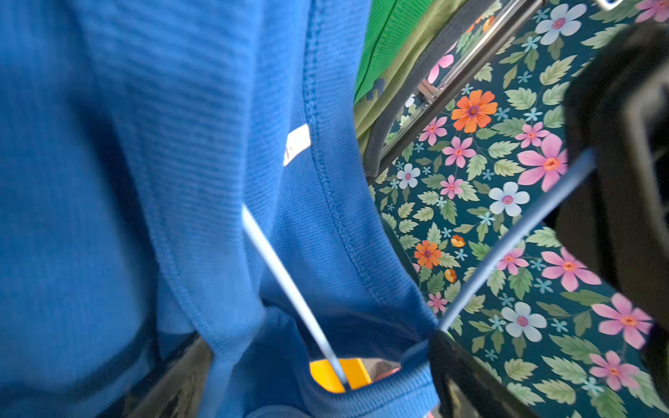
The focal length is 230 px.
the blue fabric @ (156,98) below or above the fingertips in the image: above
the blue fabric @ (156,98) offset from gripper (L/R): 3 centimeters left
